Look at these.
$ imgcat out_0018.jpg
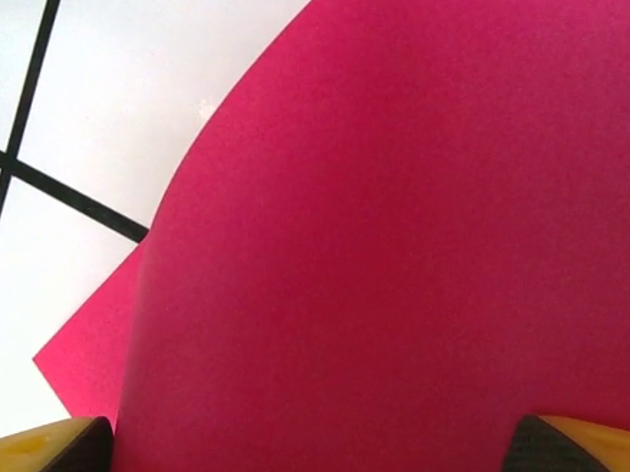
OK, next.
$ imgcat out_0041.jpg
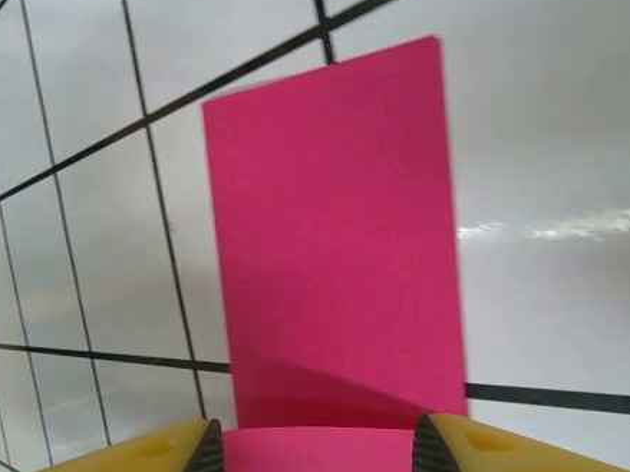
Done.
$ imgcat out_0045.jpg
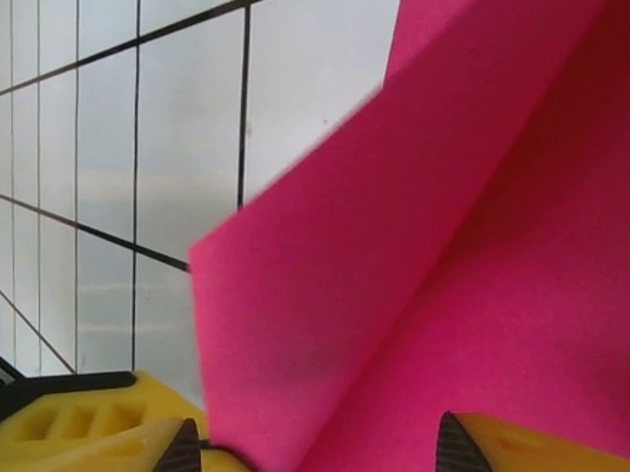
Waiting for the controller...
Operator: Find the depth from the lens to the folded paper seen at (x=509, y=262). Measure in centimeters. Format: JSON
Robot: {"result_cm": 11.7}
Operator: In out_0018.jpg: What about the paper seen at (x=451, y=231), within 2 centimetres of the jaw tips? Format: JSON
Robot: {"result": false}
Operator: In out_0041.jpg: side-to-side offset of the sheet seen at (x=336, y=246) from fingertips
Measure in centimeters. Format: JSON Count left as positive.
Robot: {"left_cm": -0.6}
